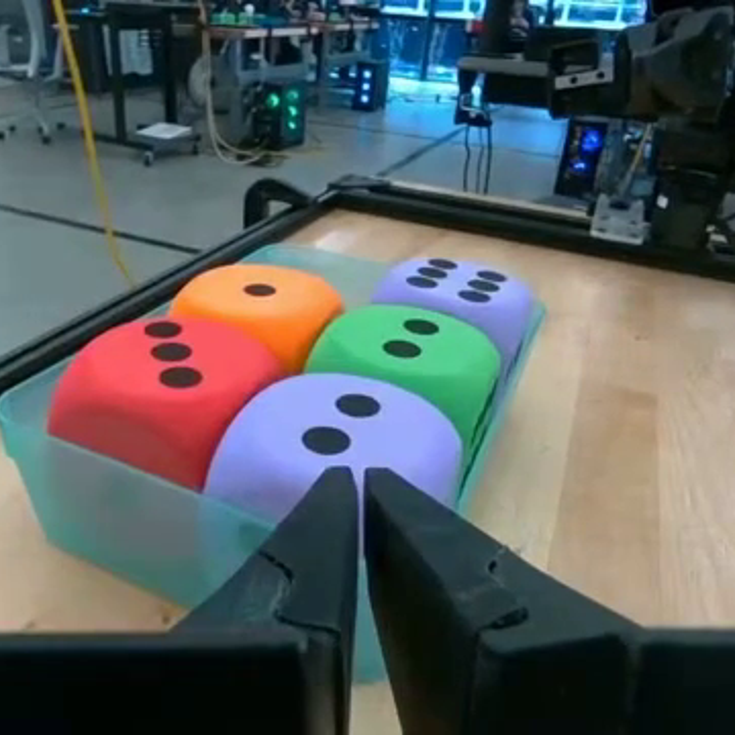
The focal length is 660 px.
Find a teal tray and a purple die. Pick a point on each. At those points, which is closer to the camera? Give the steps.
Teal tray: pixel (172, 540), depth ≈ 24.8 cm
Purple die: pixel (462, 288), depth ≈ 35.6 cm
Compare the depths: 24.8 < 35.6
Closer to the camera: teal tray
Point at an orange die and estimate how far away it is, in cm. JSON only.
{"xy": [272, 299], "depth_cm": 33.9}
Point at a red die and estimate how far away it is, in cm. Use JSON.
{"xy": [158, 384], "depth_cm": 26.4}
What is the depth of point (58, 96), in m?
5.648
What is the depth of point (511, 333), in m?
0.338
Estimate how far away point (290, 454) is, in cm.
22.9
